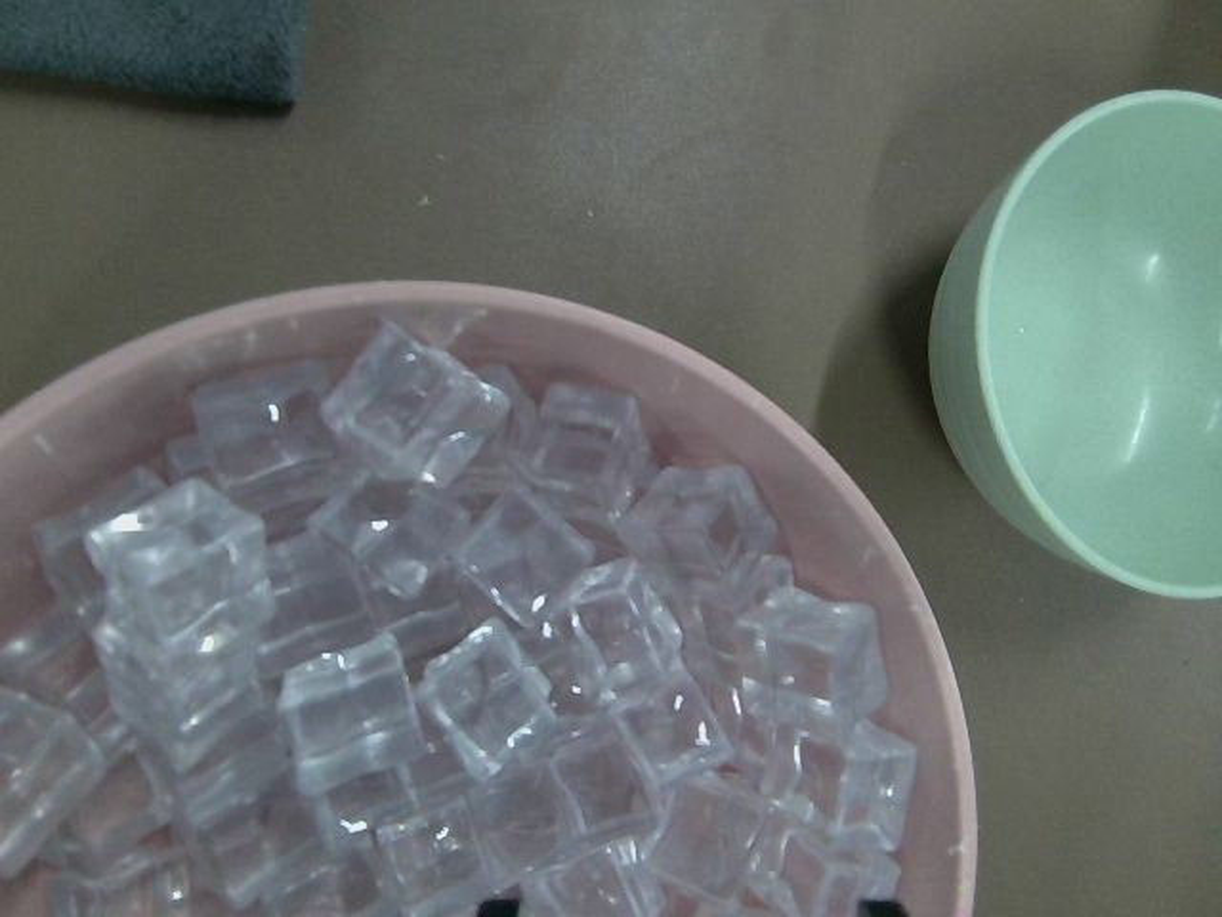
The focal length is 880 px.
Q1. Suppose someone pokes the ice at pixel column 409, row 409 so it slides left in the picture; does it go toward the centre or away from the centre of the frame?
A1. away from the centre

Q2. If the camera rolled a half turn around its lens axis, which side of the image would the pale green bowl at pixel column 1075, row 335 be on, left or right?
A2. left

